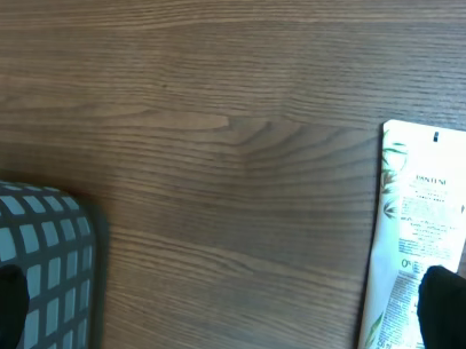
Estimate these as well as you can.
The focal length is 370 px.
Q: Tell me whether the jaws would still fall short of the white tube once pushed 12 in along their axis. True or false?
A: False.
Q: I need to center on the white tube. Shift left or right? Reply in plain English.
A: I'm going with right.
